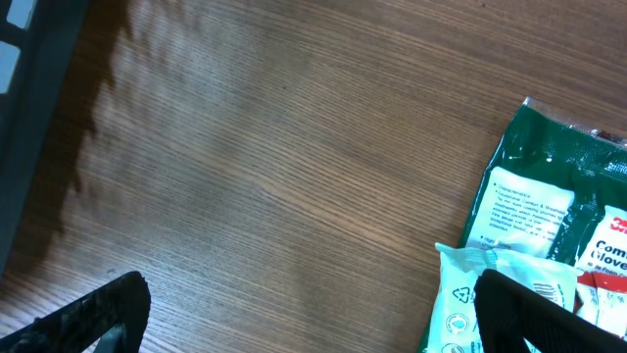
**Question:** If the camera wanted to lean toward the green packet @ (547, 214), which way would it lean, right or left?
**Answer:** right

**Question:** The package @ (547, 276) would linger in the frame longest under a pan in which direction, left or right?
**Answer:** right

**Question:** Where should a text box go to avoid covering the package, right or left?
**Answer:** left

